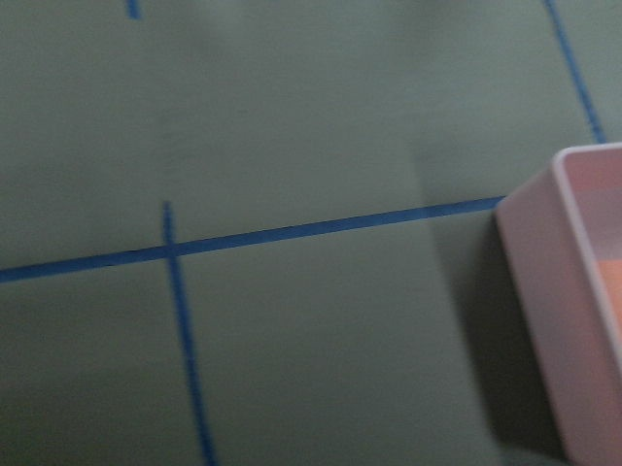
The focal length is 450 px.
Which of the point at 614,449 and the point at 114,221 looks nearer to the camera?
the point at 614,449

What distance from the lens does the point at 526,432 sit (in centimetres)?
35.9

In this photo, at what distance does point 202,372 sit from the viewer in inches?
13.57

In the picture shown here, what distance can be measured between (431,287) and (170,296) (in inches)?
8.33

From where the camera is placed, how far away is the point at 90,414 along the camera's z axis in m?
0.330

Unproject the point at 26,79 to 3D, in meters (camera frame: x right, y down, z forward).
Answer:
(-0.238, -0.131, 0.377)

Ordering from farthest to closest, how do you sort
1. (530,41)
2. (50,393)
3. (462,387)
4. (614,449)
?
1. (530,41)
2. (462,387)
3. (50,393)
4. (614,449)

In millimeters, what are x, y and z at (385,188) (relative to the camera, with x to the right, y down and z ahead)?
(64, -40, 391)

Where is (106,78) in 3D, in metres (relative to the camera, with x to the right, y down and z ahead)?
(-0.175, -0.134, 0.384)

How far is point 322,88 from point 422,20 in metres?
0.123

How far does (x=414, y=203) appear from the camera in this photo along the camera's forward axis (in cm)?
39.1

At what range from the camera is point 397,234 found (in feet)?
1.259

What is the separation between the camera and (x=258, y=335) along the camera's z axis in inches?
13.97

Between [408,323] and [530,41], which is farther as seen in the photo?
[530,41]

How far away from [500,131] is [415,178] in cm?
9.5

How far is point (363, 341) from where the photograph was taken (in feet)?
1.190

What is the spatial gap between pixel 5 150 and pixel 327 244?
271 mm

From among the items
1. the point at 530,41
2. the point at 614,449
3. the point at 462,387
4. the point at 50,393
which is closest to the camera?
the point at 614,449

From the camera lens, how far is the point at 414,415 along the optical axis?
355 millimetres

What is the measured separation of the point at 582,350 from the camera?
313 mm

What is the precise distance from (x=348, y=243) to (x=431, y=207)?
80 millimetres

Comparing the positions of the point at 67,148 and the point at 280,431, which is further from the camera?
the point at 67,148

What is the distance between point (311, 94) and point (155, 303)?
22.1 centimetres
